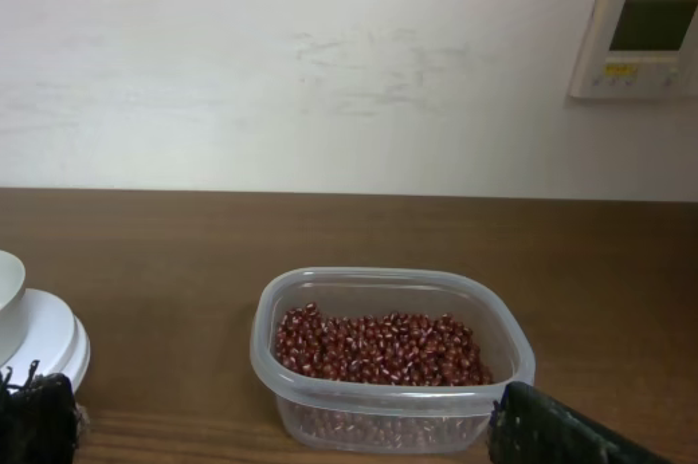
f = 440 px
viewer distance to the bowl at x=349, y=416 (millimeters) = 237
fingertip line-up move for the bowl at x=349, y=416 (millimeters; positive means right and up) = (+32, -115)
